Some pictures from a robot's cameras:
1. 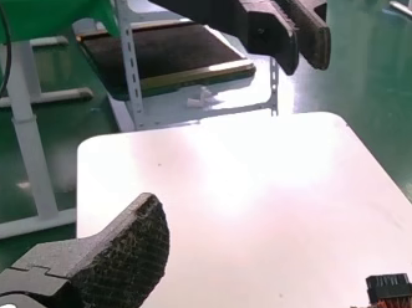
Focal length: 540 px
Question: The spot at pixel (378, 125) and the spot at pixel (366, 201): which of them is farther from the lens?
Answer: the spot at pixel (378, 125)

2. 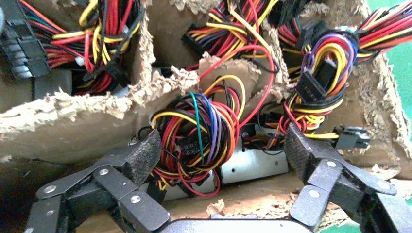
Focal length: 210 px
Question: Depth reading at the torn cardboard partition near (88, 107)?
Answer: around 4.6 inches

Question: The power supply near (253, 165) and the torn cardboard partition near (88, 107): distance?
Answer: around 7.1 inches

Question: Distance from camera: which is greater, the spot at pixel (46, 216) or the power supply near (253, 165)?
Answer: the power supply near (253, 165)

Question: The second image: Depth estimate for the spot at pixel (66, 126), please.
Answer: around 5.0 inches

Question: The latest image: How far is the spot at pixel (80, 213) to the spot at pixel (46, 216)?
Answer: around 0.7 inches

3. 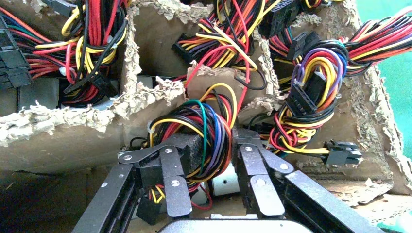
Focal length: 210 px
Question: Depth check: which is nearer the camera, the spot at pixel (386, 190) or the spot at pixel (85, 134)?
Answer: the spot at pixel (85, 134)

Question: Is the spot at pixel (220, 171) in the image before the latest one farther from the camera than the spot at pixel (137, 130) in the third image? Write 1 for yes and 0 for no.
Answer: 1

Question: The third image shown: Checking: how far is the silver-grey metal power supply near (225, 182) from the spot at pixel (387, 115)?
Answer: around 6.1 inches

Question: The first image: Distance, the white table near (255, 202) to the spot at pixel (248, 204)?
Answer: around 0.5 inches

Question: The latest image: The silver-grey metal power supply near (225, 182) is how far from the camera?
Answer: around 9.1 inches

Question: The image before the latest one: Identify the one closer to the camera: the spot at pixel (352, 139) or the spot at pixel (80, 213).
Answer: the spot at pixel (80, 213)

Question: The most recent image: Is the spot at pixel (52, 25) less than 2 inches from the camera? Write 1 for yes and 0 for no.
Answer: 0

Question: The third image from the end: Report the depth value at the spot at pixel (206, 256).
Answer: around 29.5 inches

